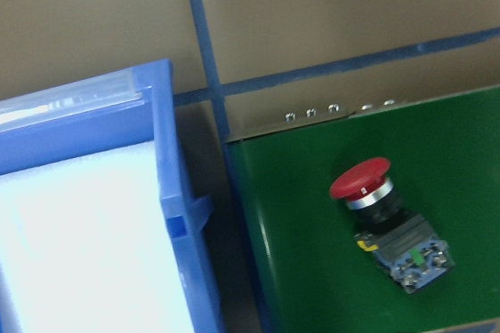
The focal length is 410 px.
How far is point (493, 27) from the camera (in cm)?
31.5
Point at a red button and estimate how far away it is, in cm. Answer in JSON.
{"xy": [364, 178], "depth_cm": 24.9}
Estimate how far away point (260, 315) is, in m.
0.341
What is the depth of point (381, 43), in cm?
31.9
